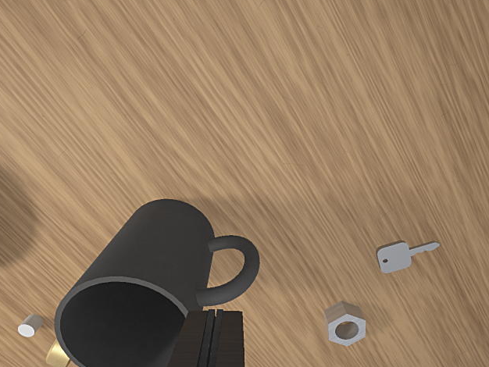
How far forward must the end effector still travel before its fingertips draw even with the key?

0.132 meters.

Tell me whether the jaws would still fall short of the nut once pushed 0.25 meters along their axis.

No.

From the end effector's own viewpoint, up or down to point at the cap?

Down.

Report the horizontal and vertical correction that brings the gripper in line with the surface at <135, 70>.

0.067 meters to the left, 0.087 meters up.

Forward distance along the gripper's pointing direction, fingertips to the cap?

0.117 meters.

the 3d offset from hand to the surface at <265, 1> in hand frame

0.021 meters to the right, 0.128 meters up, 0.137 meters forward.

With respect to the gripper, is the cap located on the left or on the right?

Left.

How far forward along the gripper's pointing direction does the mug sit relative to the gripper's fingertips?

0.080 meters.

